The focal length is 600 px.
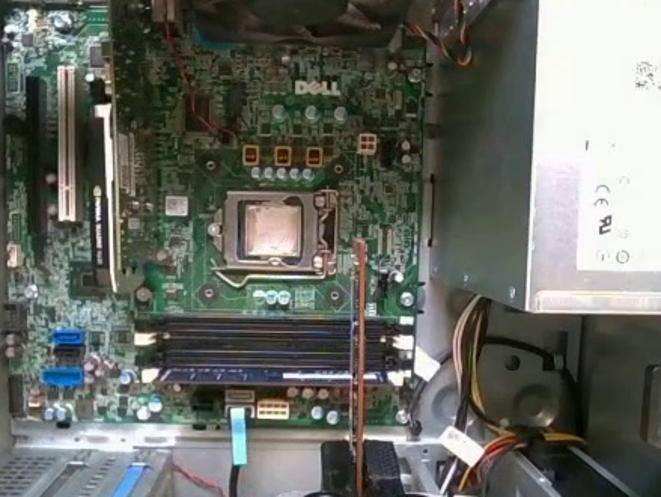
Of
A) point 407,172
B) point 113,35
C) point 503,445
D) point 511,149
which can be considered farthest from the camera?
point 407,172

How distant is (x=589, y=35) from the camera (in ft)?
0.710

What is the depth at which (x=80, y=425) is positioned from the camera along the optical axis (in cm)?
36.0

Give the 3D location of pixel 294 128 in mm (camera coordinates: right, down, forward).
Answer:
(-22, -70, 354)

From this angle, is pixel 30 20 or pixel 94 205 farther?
pixel 30 20

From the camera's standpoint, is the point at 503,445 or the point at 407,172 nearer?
the point at 503,445

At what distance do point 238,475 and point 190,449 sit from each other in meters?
0.040

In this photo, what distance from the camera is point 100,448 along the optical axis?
36.3cm

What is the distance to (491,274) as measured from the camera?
258mm

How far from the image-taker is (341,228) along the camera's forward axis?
1.172 ft

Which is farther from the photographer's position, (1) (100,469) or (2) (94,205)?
(1) (100,469)

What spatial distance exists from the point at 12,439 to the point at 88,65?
0.231 m

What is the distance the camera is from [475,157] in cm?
28.6

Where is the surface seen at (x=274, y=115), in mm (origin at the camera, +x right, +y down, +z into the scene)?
(-32, -76, 344)

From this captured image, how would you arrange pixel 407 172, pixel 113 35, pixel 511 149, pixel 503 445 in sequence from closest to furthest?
pixel 511 149 → pixel 113 35 → pixel 503 445 → pixel 407 172

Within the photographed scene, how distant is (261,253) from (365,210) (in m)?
0.067

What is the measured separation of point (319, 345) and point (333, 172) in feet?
0.338

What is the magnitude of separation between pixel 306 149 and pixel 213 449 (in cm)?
19.7

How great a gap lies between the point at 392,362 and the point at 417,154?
12.4 cm

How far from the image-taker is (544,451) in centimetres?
30.5

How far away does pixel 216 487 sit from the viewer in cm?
37.2

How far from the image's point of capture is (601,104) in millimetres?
218

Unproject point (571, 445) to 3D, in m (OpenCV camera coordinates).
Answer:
(0.138, 0.113, 0.340)
